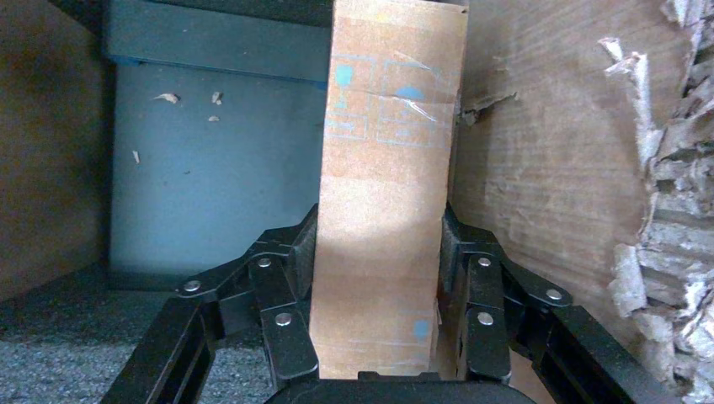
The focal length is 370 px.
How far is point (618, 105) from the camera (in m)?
0.105
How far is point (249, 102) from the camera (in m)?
0.295
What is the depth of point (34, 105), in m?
0.231
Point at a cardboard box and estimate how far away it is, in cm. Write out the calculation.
Position in the image: (397, 37)
Edges: (321, 184), (446, 194)
Size in the image = sqrt((446 - 321)**2 + (194 - 184)**2) = 125 px
Real size ~ 4.9 cm
Depth = focal length * real size / size in the image = 370 * 4.9 / 125 = 14.5 cm
